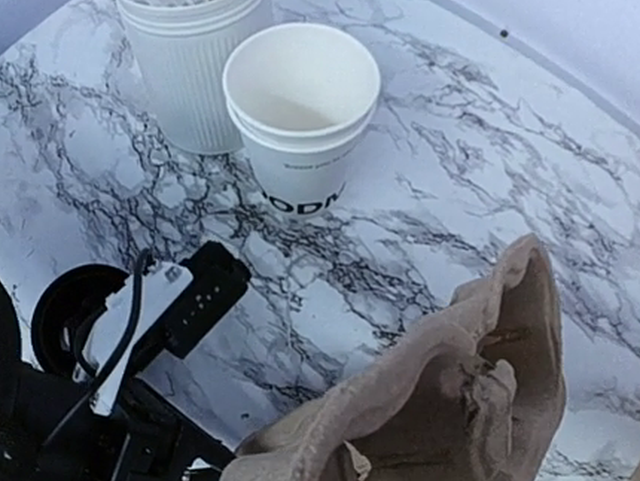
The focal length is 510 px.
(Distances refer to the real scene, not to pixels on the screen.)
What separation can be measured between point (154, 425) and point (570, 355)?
301mm

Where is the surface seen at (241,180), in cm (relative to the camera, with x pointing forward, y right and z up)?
(39.9, -6.1, 4.7)

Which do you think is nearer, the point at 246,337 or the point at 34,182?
the point at 246,337

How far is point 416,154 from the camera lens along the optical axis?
41.4 centimetres

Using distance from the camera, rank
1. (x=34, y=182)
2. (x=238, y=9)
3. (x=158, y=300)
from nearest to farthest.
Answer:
(x=158, y=300) < (x=238, y=9) < (x=34, y=182)

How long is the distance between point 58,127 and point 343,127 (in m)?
0.287

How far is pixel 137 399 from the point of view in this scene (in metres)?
0.202

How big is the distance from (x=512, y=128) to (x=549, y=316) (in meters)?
0.301

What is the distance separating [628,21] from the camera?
0.395 metres

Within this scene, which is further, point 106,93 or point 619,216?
point 106,93

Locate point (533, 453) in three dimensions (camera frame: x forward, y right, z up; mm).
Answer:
(165, 79, -76)

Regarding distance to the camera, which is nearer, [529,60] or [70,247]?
[70,247]

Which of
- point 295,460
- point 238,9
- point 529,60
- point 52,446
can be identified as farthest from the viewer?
point 529,60

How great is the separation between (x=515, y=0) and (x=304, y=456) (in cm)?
52.0

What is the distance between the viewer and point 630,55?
42.0 centimetres

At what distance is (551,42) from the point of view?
18.79 inches

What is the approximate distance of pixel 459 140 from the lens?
42.3 centimetres

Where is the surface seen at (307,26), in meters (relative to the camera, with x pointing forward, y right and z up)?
(0.301, -0.007, 0.133)

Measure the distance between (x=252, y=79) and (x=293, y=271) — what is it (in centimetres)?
14.1

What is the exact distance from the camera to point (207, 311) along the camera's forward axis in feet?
0.737

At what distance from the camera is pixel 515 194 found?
0.403m

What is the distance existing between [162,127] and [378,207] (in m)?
0.185

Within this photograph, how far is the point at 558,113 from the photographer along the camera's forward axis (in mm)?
444
